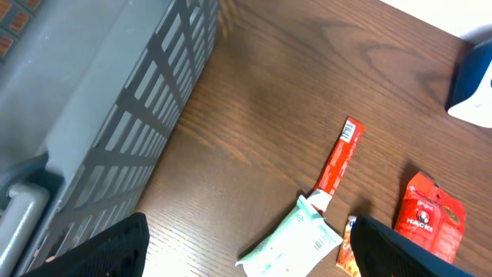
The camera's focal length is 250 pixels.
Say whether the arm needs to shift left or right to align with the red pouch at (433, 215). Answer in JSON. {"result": "right"}
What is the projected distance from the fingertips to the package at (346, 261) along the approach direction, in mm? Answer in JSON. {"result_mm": 162}
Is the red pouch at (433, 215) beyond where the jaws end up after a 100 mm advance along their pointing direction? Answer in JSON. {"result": true}
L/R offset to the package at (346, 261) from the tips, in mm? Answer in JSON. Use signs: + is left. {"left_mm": -137}
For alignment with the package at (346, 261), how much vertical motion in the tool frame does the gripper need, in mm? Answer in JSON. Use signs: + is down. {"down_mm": 231}
